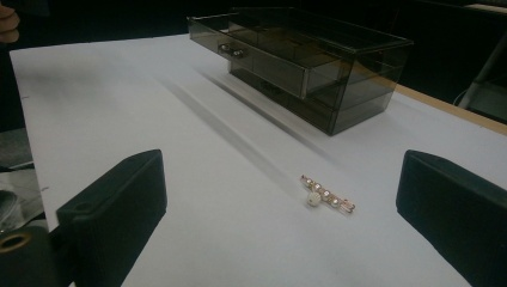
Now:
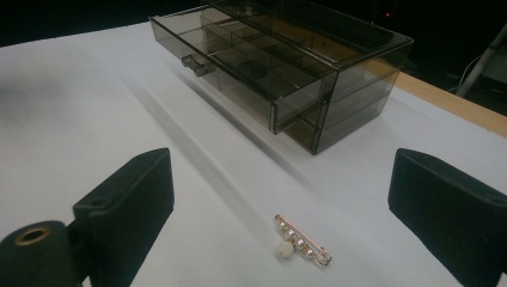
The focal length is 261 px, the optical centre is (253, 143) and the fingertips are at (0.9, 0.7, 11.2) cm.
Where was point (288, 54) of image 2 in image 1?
[309, 48]
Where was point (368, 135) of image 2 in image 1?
[377, 125]
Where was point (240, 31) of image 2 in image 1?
[264, 34]
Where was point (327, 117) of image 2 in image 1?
[343, 98]
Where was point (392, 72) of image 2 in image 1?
[396, 69]
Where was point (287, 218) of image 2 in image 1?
[312, 178]
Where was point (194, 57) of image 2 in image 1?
[230, 46]
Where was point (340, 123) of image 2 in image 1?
[353, 108]
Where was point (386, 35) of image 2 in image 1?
[390, 39]
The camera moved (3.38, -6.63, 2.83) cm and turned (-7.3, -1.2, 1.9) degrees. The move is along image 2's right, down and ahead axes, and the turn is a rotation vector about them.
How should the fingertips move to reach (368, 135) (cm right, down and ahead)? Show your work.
Match in image 1: (377, 125)
Lens distortion: small
With the camera's turn undone = (377, 125) rotated by (7.3, 1.2, -1.9) degrees = (385, 86)
Shift in y = 86 - 135 = -49 px
Pixels from centre = 86 - 143 = -57 px
Depth = (focal length * move down - pixels from centre * move ahead) / shift = (261 * (-6.63) - (-57) * 2.83) / (-49) = (-1730.43 - (-161.31)) / (-49) = -1569.12 / (-49) = 32.0 cm
Right of the camera ~ 14.3 cm
Down from the camera ~ -0.9 cm
From the fingertips = (right, down, depth) - fingertips = (14.3, -0.9, 32.0) - (0.9, 0.7, 11.2) = (13.4, -1.6, 20.8) cm
Is that point where the fingertips would close? no
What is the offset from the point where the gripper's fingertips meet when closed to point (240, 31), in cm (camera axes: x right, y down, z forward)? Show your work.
Match in image 1: (264, 34)
Lens distortion: small
With the camera's turn undone = (264, 34) rotated by (7.3, 1.2, -1.9) degrees = (266, -8)
Shift in y = -8 - 31 = -39 px
Pixels from centre = -8 - 143 = -151 px
Depth = (focal length * move down - pixels from centre * move ahead) / shift = (261 * (-6.63) - (-151) * 2.83) / (-39) = (-1730.43 - (-427.33)) / (-39) = -1303.1 / (-39) = 33.4 cm
Right of the camera = (x - centre x) * depth / focal length = (240 - 253) * 33.4 / 261 = -1.7 cm
Down from the camera = (y - centre y) * depth / focal length = (31 - 143) * 33.4 / 261 = -14.3 cm
From the fingertips = (right, down, depth) - fingertips = (-1.7, -14.3, 33.4) - (0.9, 0.7, 11.2) = (-2.6, -15.0, 22.2) cm
Is that point where the fingertips would close? no
